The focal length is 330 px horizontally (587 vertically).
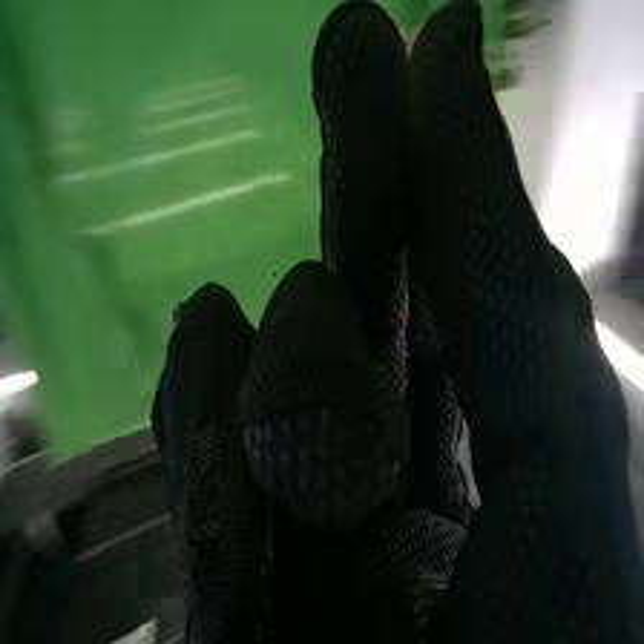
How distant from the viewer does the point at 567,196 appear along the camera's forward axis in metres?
2.155
